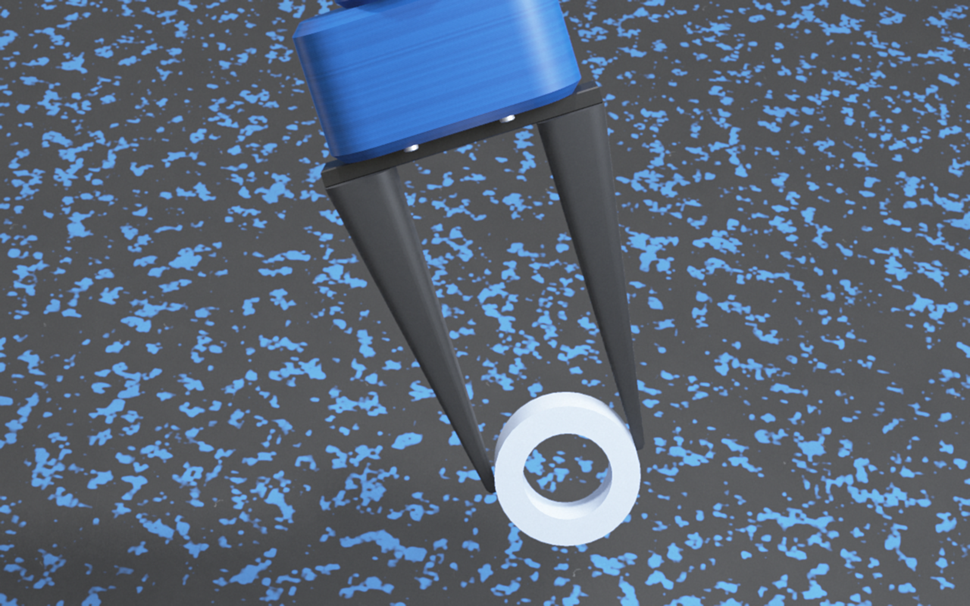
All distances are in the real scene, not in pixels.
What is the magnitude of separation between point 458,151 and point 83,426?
334mm

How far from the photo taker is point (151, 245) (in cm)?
115.6

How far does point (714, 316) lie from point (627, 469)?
0.462 m

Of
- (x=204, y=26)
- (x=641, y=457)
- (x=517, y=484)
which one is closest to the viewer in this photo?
(x=517, y=484)

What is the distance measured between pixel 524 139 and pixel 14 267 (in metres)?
0.340

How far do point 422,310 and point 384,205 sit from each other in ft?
0.131

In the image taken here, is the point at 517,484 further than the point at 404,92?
Yes

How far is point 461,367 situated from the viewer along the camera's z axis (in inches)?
42.89

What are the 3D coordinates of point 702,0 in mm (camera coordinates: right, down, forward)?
(159, -221, 1411)

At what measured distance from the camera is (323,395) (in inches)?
41.91

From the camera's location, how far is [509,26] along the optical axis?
64.0 centimetres

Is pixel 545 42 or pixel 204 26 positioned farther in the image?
pixel 204 26

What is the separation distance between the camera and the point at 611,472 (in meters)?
0.688

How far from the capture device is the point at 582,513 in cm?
69.3

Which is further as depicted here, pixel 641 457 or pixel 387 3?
pixel 641 457

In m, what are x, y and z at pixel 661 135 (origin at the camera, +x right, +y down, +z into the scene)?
(0.117, -0.111, 1.276)

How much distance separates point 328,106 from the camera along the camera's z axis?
2.132ft

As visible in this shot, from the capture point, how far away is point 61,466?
1.011 meters

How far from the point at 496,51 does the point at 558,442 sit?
437 mm

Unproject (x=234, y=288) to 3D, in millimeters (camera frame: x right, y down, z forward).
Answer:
(-147, -9, 1130)

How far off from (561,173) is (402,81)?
0.207 feet

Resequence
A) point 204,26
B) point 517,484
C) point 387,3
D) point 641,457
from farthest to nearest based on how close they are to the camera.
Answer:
point 204,26, point 641,457, point 517,484, point 387,3

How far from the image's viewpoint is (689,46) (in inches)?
53.62
